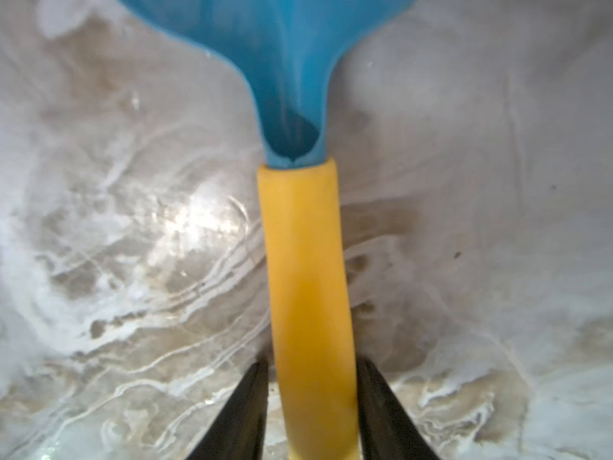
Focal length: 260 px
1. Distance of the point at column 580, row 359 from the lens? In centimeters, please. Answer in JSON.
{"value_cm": 8.9}
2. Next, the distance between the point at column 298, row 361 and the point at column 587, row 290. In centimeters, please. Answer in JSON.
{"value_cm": 9.0}
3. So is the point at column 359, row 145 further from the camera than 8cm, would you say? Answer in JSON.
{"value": false}
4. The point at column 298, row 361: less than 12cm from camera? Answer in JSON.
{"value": true}
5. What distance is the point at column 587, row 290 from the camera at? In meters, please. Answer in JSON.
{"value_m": 0.077}
